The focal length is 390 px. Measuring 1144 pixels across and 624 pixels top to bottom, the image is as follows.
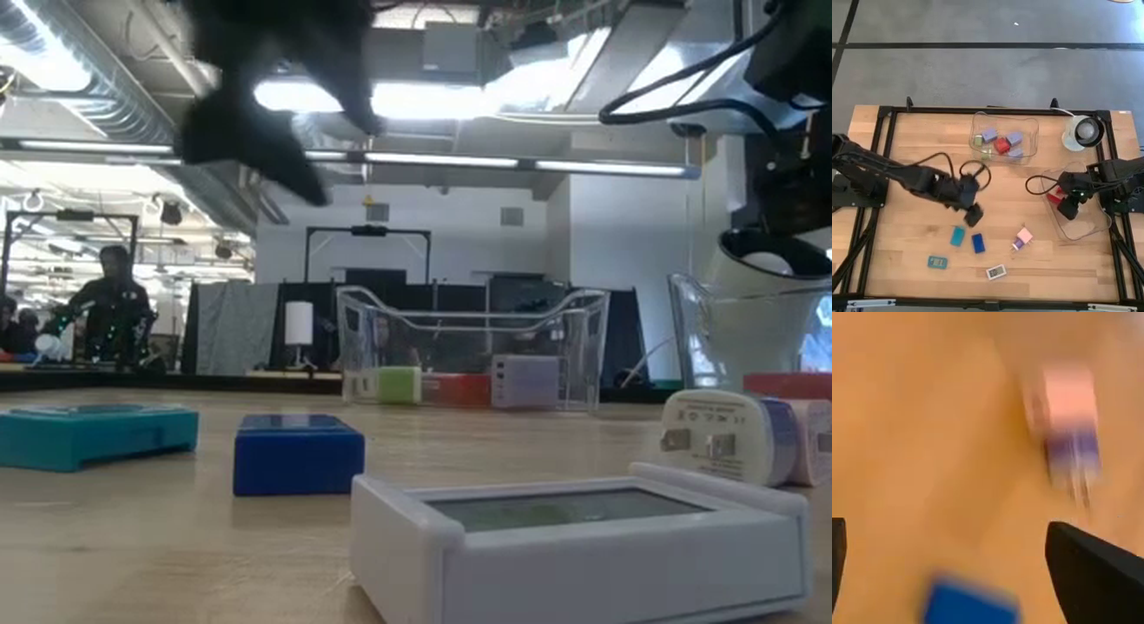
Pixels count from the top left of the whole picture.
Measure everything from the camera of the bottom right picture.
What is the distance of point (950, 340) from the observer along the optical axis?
11.23 inches

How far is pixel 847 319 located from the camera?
0.243 metres

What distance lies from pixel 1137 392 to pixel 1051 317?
10.8cm

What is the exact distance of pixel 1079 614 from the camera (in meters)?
0.095

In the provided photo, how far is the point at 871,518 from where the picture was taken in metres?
0.235

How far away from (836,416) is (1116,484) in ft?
0.783

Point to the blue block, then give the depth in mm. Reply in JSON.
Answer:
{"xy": [970, 616], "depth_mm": 262}

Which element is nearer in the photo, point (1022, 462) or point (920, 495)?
point (920, 495)

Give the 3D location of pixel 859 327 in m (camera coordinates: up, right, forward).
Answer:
(0.094, -0.085, 0.247)

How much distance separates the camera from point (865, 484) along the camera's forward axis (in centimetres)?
23.6

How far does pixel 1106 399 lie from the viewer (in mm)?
363

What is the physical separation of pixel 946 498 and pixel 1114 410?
0.598 ft

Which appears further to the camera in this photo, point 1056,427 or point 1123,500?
point 1123,500

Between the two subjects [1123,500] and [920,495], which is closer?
[920,495]

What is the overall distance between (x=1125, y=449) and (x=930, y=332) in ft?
0.647

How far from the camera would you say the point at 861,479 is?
0.235 metres

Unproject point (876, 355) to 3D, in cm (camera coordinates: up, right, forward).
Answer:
(7.6, -7.4, 25.2)

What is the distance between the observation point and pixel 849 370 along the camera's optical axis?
0.240m
